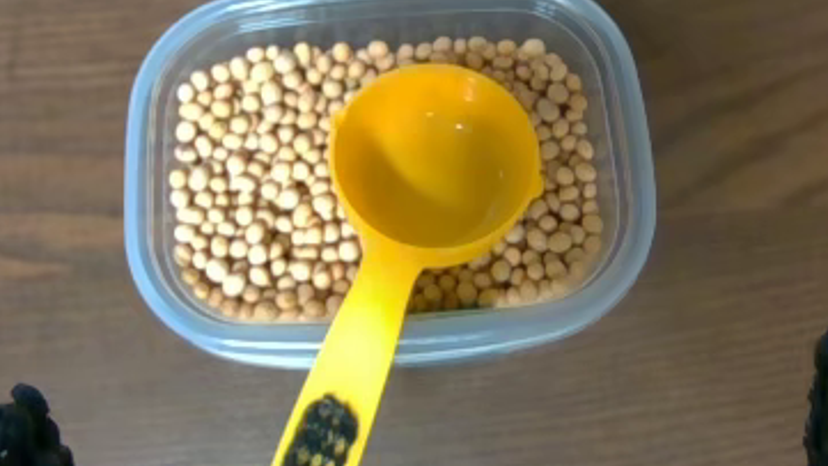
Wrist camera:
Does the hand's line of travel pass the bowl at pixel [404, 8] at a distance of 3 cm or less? Yes.
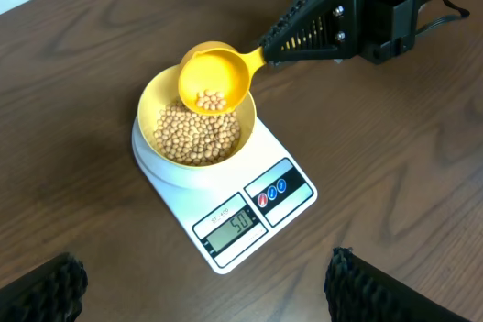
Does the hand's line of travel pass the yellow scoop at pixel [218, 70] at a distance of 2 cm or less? No.
